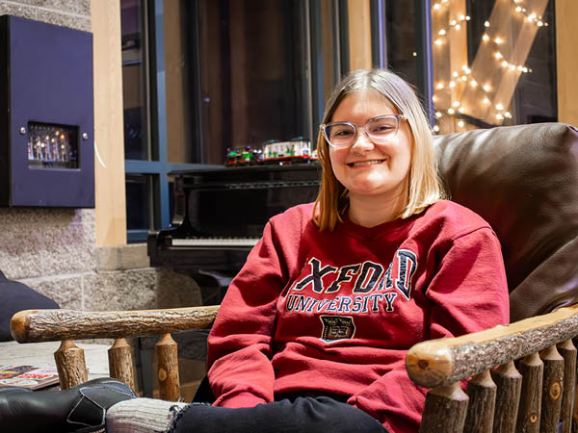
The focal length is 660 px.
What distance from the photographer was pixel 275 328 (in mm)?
1534

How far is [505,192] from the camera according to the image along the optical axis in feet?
5.20

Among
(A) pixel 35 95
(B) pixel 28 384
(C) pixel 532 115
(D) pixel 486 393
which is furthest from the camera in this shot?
(C) pixel 532 115

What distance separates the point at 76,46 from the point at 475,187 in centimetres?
240

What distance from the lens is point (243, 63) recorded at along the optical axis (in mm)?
4871

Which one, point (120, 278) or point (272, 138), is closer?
point (120, 278)

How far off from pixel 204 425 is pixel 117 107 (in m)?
2.90

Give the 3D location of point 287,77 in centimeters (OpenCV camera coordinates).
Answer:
(-1, -105, 499)

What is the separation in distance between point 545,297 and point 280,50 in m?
3.87

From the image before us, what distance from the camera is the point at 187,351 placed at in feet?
12.1

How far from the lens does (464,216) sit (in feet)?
4.59

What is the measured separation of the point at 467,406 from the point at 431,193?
65 cm

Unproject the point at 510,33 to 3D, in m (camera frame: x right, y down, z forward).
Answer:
(1.38, -1.14, 4.10)

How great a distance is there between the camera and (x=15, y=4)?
3.13 meters

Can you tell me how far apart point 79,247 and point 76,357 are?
2112mm

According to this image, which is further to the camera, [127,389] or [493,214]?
[493,214]

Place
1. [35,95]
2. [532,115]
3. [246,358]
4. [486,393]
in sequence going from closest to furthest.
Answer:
[486,393] < [246,358] < [35,95] < [532,115]

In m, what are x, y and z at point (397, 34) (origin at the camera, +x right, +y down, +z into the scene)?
(0.79, -1.33, 4.81)

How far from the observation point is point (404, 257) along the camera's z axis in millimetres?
1382

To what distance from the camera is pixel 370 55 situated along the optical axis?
4879 mm

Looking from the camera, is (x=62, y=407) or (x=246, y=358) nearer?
(x=62, y=407)

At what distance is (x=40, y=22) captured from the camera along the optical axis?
10.4 ft

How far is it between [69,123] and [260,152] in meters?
1.06
